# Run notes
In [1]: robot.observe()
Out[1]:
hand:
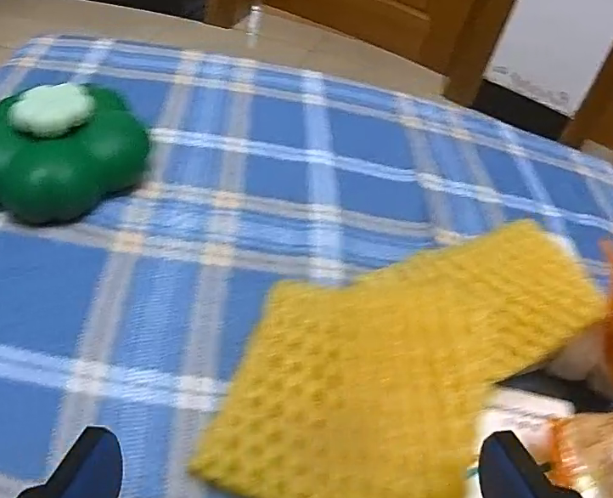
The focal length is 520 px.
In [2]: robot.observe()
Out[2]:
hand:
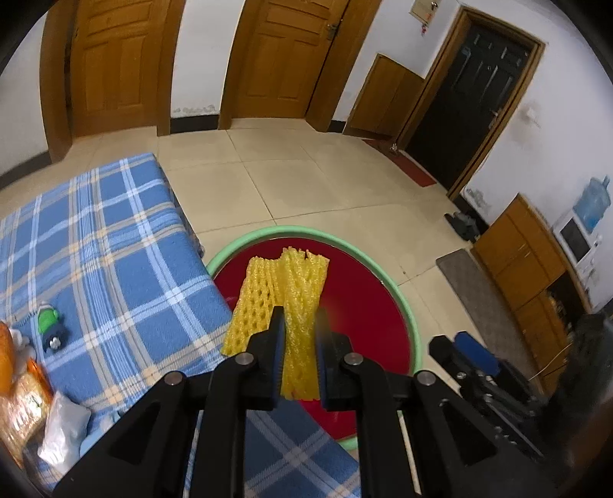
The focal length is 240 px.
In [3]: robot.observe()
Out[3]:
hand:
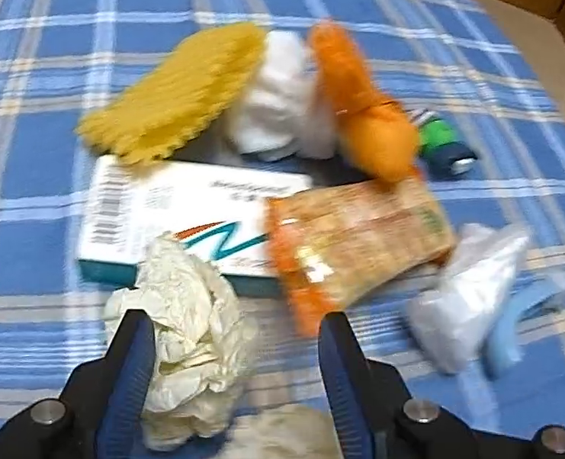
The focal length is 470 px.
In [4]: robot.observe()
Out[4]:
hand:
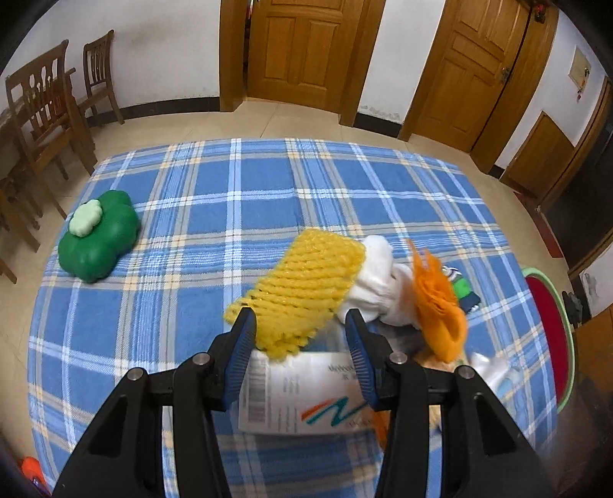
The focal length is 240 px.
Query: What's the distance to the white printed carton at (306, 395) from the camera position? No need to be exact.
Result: 109 millimeters
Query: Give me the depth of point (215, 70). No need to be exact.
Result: 1177 millimeters
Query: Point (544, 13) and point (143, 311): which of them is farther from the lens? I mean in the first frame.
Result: point (544, 13)
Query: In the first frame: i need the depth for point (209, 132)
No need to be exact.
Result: 285 millimeters
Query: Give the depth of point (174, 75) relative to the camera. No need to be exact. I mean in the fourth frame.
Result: 1156 millimeters
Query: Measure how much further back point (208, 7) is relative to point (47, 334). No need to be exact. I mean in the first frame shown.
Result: 1538 millimeters
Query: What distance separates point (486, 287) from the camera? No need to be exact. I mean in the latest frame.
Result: 185 millimeters
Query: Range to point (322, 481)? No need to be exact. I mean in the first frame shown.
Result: 135 millimeters
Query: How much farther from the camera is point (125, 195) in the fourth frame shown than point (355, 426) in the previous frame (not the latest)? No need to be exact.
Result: 87 millimeters
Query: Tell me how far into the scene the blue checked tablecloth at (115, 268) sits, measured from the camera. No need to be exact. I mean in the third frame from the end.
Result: 159 millimeters
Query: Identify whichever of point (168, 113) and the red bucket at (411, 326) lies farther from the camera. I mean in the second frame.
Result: point (168, 113)
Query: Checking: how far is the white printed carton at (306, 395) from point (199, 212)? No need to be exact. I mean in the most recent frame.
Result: 169 millimeters
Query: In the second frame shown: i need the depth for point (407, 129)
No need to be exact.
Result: 2119 millimeters
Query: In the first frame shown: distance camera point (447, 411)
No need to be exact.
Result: 136 millimeters
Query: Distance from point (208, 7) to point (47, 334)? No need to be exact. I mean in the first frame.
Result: 1799 millimeters
